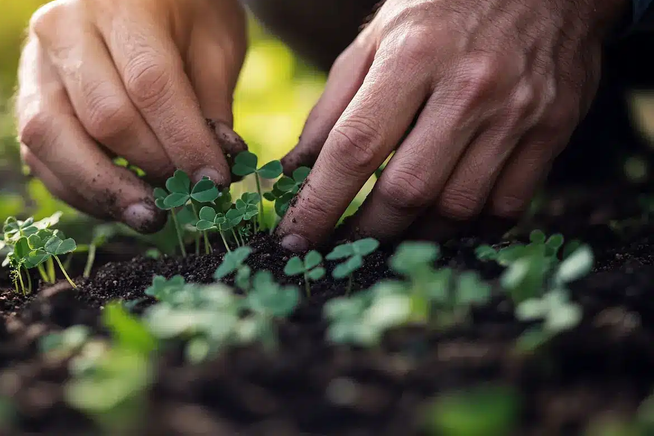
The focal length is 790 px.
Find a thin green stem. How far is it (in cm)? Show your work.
Pixel: (260, 199)
Edges: (256, 171), (260, 227)
Span in pixels = √((260 − 256)² + (227 − 171)²) = 56 px
Real span ≈ 2.3 cm
Depth = focal length × real span / span in pixels = 790 × 2.3 / 56 = 32.4 cm
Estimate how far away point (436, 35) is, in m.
0.295
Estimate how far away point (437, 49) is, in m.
0.296
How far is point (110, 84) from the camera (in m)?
0.325
